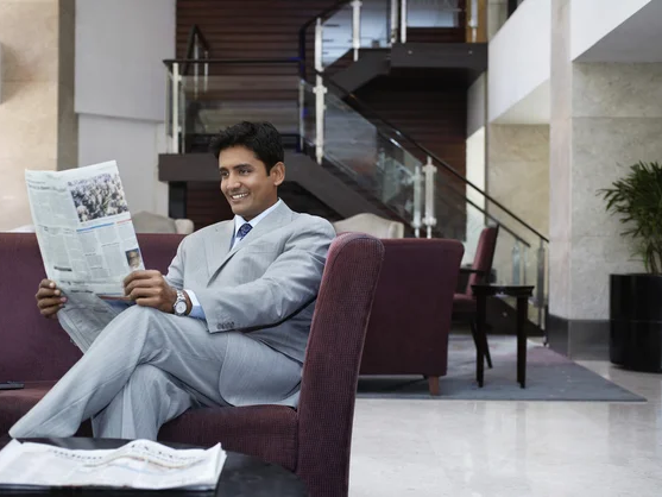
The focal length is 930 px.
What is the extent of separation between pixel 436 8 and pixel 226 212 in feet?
13.1

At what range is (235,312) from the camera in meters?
2.41

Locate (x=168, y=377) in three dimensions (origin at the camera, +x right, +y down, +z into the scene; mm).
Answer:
(-418, 331, 2390)

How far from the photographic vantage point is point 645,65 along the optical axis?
298 inches

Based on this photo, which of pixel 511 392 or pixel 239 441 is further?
pixel 511 392

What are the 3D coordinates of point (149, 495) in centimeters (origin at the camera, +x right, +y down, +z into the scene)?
(-29, 40, 149)

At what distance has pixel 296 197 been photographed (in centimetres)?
1218

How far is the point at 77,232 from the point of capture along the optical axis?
7.58ft

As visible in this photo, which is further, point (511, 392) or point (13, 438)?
point (511, 392)

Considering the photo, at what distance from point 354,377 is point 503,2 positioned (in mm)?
9740

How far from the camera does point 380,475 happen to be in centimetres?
348

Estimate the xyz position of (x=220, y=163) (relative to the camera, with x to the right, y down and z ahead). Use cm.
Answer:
(-33, -26, 281)

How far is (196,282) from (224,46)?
10984mm

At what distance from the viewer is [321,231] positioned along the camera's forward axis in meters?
2.69

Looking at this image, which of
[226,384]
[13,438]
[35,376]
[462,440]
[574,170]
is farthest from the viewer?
[574,170]

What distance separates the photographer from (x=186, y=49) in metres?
12.3

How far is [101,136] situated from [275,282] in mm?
9608

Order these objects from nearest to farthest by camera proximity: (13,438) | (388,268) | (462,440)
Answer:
(13,438), (462,440), (388,268)

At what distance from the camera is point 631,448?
4.02m

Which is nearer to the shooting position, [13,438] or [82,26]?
[13,438]

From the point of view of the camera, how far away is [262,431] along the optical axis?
2.36 m

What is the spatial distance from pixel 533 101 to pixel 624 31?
3.06m

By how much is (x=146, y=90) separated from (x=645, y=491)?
9.77 metres
